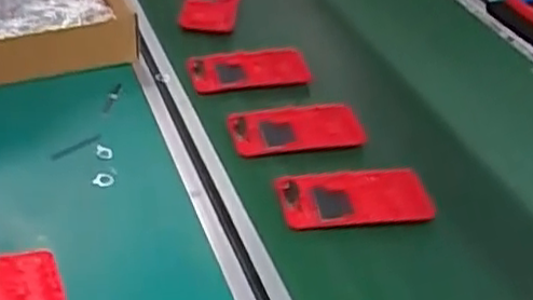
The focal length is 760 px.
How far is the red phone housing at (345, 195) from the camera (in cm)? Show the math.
Edges: (279, 202), (428, 192)
Real size ≈ 12.5 cm
Apparent size = √((428 − 279)² + (202 − 192)²) = 149 px
Distance = focal length × real size ÷ apparent size = 760 × 12.5 ÷ 149 = 63.8 cm
